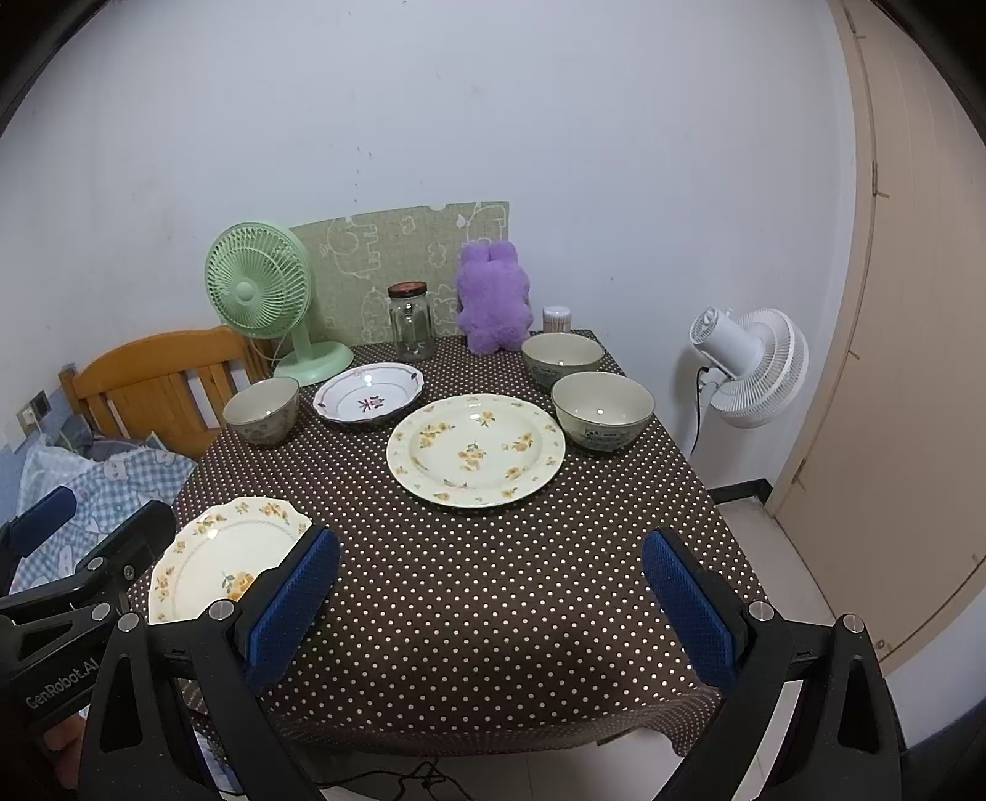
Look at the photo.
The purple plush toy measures 13 cm across.
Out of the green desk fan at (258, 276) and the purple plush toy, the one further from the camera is the purple plush toy.
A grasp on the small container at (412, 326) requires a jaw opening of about 7 cm.
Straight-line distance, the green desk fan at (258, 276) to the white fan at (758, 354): 94 cm.
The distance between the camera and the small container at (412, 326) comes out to 64 cm.
